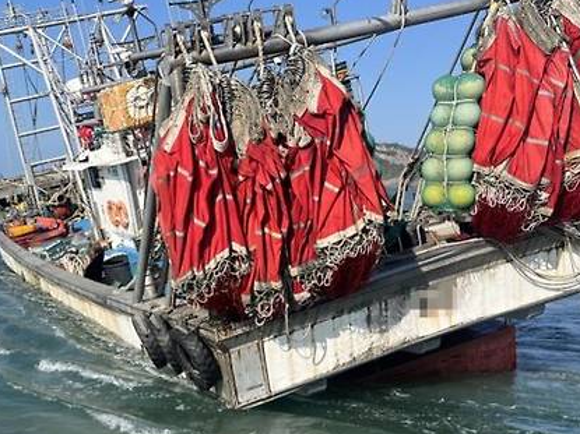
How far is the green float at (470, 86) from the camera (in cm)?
771.9
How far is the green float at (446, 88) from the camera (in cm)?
791.4
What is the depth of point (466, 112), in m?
7.678
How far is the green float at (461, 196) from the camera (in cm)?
765.6
